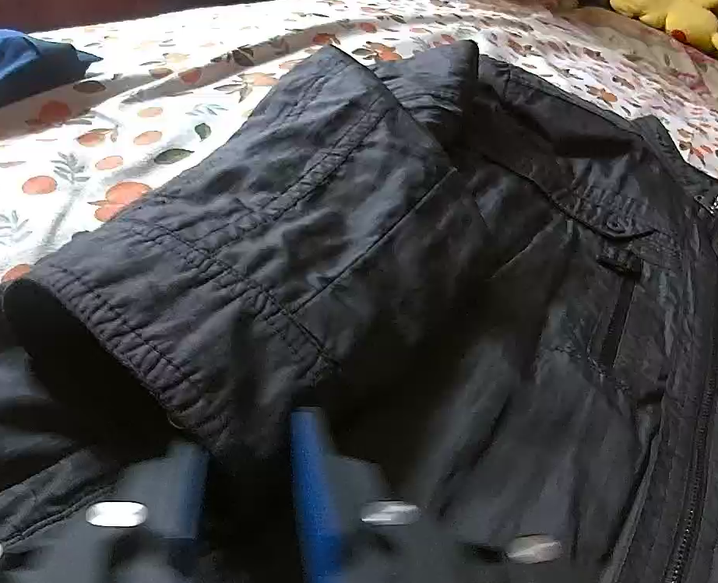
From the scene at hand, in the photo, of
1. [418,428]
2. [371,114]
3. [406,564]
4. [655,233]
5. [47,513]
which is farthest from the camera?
[655,233]

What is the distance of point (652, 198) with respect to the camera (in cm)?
30.7

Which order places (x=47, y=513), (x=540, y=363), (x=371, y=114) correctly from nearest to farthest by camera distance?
(x=47, y=513)
(x=540, y=363)
(x=371, y=114)

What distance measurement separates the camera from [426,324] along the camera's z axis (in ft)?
0.551

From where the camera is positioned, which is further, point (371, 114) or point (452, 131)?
point (452, 131)

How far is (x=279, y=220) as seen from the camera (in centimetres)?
16.5

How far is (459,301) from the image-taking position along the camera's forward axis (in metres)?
0.186

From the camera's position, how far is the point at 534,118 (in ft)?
1.147

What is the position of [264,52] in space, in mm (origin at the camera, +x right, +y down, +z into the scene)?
(-80, -226, 405)

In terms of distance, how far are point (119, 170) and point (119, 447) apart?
0.192m

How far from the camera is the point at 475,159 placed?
0.943 ft

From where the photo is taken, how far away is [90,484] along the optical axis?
0.114 meters

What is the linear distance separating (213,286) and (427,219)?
3.64 inches

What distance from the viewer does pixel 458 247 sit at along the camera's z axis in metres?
0.189

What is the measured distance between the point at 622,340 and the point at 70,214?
283 millimetres

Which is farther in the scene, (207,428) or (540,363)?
(540,363)

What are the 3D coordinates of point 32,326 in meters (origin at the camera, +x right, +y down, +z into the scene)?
(-0.108, 0.012, 0.132)

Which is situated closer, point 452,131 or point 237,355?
point 237,355

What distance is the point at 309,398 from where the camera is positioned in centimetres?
12.7

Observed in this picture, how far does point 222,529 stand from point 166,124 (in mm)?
275

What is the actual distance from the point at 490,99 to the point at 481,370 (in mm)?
266

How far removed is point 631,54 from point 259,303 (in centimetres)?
123.7

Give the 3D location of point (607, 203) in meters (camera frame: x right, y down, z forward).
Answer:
(0.176, -0.060, 0.298)
